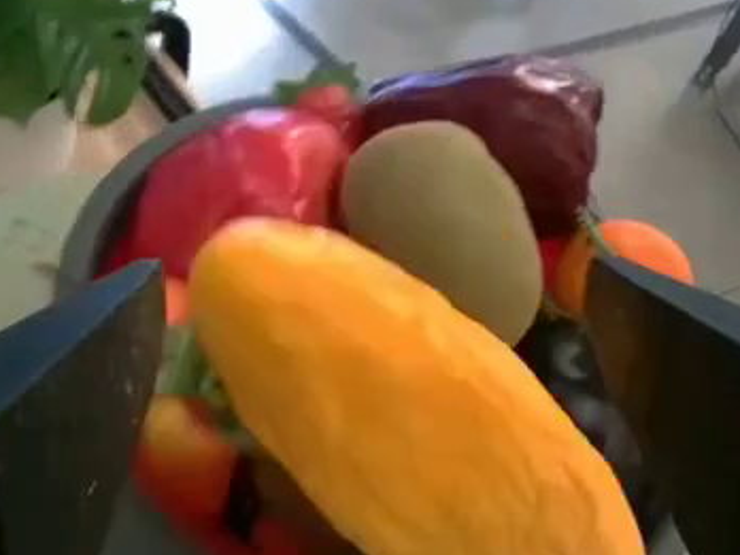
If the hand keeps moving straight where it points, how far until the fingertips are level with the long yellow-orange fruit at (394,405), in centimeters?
The long yellow-orange fruit at (394,405): 0.5 cm.
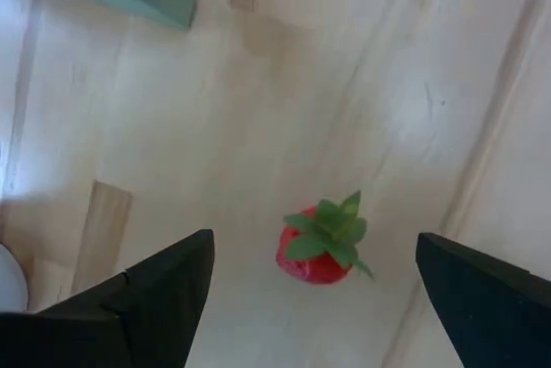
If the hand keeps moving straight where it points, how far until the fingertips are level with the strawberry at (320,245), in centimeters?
The strawberry at (320,245): 1.0 cm.
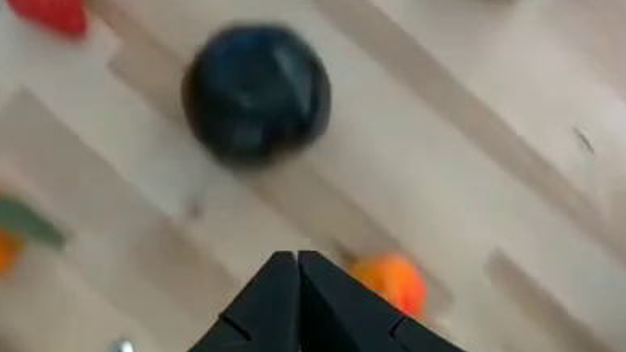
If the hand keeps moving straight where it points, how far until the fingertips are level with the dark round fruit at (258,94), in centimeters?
The dark round fruit at (258,94): 8.7 cm.
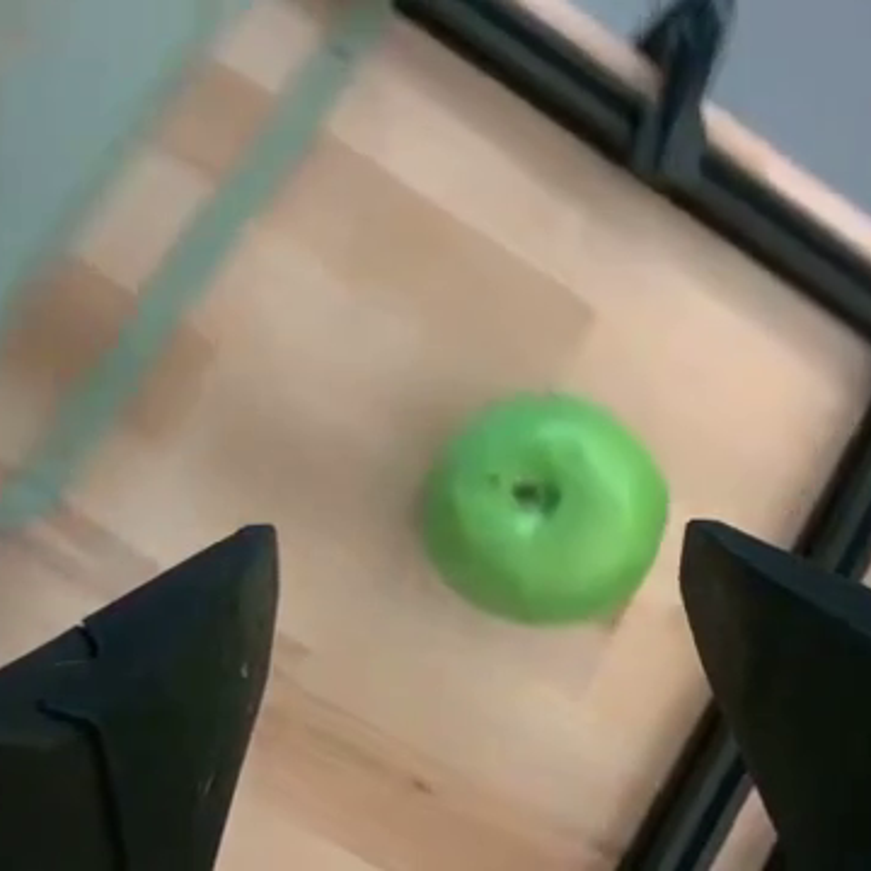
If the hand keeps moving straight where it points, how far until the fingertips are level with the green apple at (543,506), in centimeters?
The green apple at (543,506): 10.8 cm.
